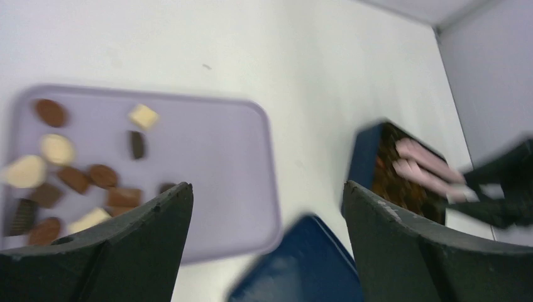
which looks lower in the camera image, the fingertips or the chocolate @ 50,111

the fingertips

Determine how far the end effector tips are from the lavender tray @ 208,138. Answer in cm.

25.2 cm

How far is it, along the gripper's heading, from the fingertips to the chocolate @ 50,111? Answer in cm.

14.6 cm

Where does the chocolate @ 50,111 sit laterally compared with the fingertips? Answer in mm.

242 mm left

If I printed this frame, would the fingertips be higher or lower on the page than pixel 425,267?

higher

